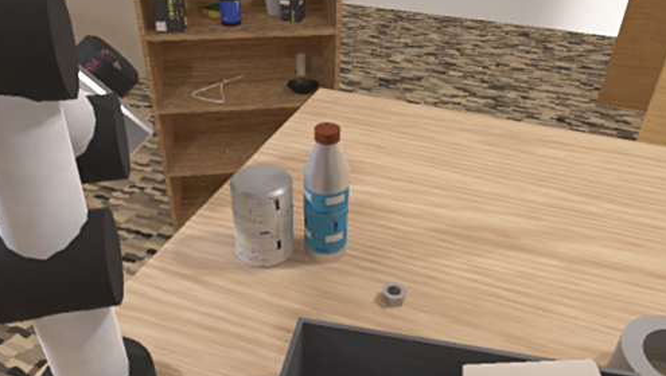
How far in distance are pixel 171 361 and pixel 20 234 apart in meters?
0.239

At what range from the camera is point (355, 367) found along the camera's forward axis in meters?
0.541

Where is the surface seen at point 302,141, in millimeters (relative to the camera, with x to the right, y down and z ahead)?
(-54, -80, 968)

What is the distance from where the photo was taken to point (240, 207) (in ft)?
2.133

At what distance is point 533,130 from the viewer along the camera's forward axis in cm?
102.0

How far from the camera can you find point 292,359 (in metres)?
0.493

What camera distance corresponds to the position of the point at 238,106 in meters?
1.894

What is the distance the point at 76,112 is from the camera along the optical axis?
429 mm

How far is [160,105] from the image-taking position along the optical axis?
1.878 m

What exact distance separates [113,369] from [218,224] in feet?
0.988

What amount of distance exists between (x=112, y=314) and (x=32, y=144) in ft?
0.574

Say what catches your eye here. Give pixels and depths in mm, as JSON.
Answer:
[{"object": "bottle", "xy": [326, 196], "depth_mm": 648}, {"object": "can", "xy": [263, 214], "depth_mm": 647}]

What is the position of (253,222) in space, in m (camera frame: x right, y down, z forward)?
(-0.093, 0.040, 0.654)

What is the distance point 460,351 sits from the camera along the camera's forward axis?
0.501 meters
